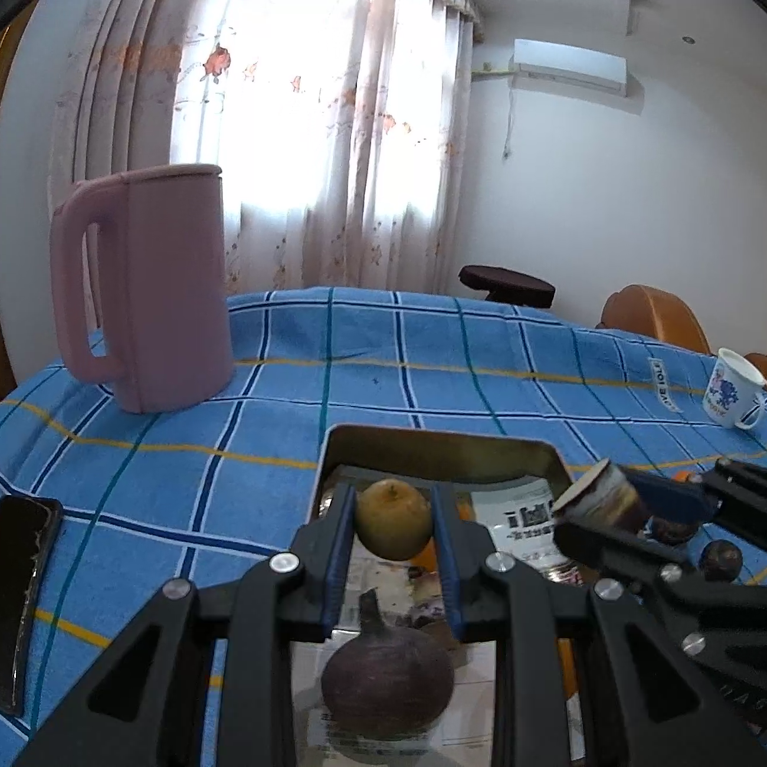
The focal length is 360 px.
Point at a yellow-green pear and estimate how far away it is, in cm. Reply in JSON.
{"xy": [392, 518], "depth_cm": 10.4}
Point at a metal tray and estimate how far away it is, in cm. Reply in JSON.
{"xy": [438, 451], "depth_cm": 23.1}
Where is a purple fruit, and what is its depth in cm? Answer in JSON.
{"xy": [387, 684], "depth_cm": 9.2}
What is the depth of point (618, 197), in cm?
178.2
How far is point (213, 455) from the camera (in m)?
0.24
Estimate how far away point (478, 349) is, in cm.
40.5
